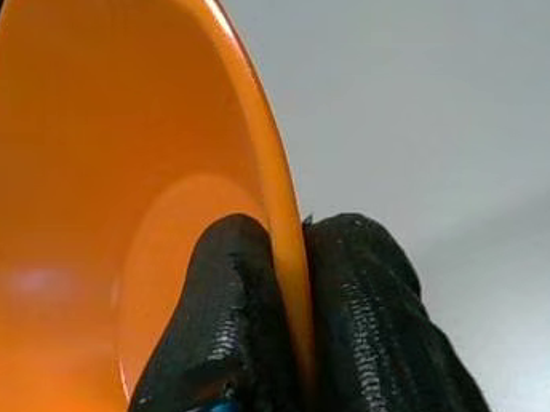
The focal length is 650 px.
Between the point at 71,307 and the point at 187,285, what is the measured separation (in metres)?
0.15

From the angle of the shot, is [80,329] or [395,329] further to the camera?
[80,329]

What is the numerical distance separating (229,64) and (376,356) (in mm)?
44

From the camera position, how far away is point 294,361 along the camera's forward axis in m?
0.07

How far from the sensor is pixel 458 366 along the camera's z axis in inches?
2.69

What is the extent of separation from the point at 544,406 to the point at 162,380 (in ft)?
0.68

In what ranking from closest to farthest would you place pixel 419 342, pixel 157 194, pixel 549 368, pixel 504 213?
pixel 419 342 < pixel 157 194 < pixel 549 368 < pixel 504 213

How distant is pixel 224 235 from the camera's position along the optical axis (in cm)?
8.1

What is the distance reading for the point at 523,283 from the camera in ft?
0.91

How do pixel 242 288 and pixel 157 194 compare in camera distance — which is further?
pixel 157 194

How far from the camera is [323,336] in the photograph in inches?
2.79

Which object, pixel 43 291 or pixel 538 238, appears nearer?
pixel 43 291

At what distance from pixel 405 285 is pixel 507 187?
10.44 inches

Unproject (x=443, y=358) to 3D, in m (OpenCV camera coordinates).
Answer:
(0.017, 0.015, 0.066)

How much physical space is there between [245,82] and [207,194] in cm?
7.7

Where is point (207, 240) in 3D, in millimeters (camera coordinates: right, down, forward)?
(-9, 4, 83)

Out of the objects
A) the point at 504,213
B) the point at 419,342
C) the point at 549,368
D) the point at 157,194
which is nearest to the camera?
the point at 419,342

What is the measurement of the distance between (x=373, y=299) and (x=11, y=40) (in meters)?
0.14

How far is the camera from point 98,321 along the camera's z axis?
210mm

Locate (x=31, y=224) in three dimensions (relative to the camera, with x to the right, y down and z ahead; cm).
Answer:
(-8.0, 0.6, 20.9)

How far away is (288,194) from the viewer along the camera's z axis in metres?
0.08

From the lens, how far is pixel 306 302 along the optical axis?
0.07 meters

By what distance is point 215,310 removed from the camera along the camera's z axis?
0.224ft
